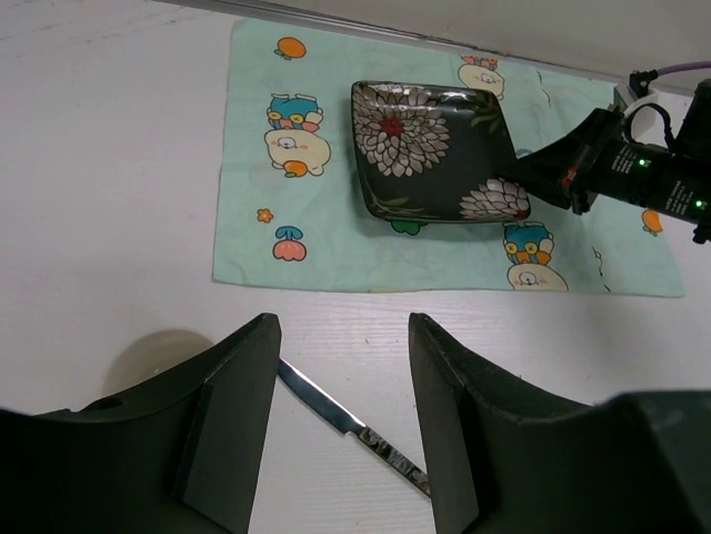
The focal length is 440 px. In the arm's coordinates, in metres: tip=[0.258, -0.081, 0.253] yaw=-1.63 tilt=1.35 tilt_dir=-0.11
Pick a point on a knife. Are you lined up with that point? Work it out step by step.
Knife: pixel (347, 423)
Going straight down, the gripper lands at: (286, 419)
Gap right in the image ~ 0.052 m
Gap up in the image ~ -0.002 m
Image right, in the arm's axes = (cos(yaw), sin(yaw)) = (cos(-1.63), sin(-1.63)) = (-0.059, -0.998)
Image up, in the arm's axes = (-sin(yaw), cos(yaw)) = (0.998, -0.059)
Move = gap right * image right + gap up * image up = 0.052 * (-0.059, -0.998) + (-0.002) * (0.998, -0.059) = (-0.005, -0.052) m
New position = tip + move = (0.258, -0.081) + (-0.005, -0.052) = (0.253, -0.133) m
Distance to move = sqrt((-0.005)**2 + (-0.052)**2) = 0.052 m
Lined up (within 0.02 m)? 0.052 >= 0.02, so no
